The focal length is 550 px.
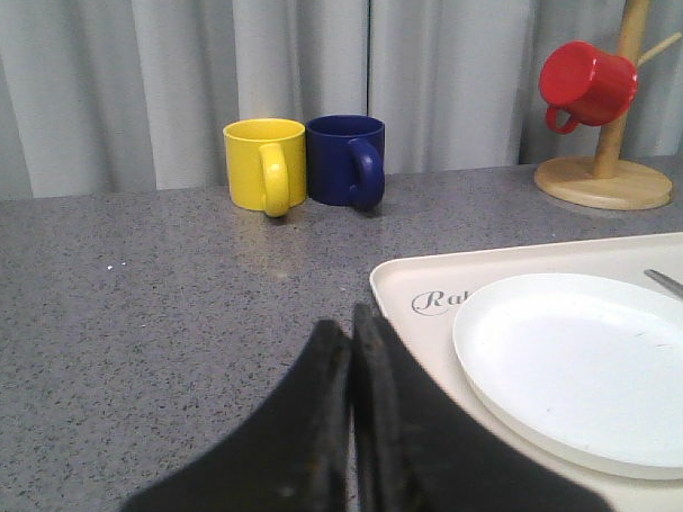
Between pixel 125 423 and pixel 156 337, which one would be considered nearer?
pixel 125 423

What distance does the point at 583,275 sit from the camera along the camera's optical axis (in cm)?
43.2

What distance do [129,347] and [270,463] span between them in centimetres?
36.0

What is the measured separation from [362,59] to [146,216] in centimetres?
30.0

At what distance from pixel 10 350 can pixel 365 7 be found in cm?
47.6

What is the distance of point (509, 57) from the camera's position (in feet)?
2.120

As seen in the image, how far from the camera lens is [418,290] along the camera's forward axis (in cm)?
45.4

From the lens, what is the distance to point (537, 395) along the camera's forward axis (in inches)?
13.60

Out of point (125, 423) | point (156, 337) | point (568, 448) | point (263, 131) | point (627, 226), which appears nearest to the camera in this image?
point (568, 448)

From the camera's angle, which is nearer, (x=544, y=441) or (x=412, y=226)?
(x=544, y=441)

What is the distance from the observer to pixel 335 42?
616mm

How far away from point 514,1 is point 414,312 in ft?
1.332

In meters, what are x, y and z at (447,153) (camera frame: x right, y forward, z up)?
(0.137, 0.707, 0.132)

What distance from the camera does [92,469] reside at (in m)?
0.305

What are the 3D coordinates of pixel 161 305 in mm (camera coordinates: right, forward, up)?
(-142, 443, -39)

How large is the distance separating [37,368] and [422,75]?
19.81 inches

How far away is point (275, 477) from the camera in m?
0.065

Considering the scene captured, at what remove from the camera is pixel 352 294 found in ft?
1.491

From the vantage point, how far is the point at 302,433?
75mm

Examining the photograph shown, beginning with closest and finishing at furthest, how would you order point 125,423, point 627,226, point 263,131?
point 125,423 < point 627,226 < point 263,131

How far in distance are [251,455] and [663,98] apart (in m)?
0.807

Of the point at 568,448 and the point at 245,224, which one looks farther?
the point at 245,224

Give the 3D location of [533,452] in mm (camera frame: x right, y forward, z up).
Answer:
(105, 307, -107)
